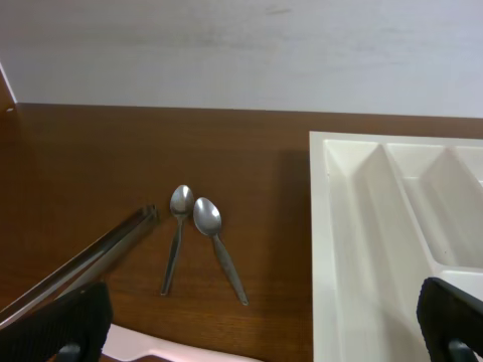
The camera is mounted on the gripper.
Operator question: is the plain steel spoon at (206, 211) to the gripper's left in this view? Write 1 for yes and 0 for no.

1

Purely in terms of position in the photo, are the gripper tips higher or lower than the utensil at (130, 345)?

Higher.

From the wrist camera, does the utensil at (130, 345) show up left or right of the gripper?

Left.

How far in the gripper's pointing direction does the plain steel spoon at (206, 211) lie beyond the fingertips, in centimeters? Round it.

~23 centimeters.

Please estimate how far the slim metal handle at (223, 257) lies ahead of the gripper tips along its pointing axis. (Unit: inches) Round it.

~7 inches.

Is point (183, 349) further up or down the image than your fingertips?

Down.

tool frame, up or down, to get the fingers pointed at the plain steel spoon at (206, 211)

Down.

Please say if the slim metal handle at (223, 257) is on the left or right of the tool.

Left.

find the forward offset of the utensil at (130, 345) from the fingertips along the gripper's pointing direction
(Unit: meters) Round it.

~0.09 meters.

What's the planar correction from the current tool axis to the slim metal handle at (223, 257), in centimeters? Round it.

Left by 4 centimeters, then down by 14 centimeters.

